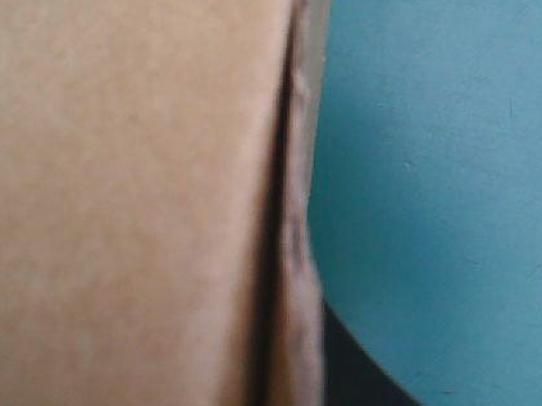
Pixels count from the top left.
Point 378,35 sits 27.9 cm from the camera.
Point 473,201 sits 27.3 cm from the camera.
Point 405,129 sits 27.8 cm from the camera.
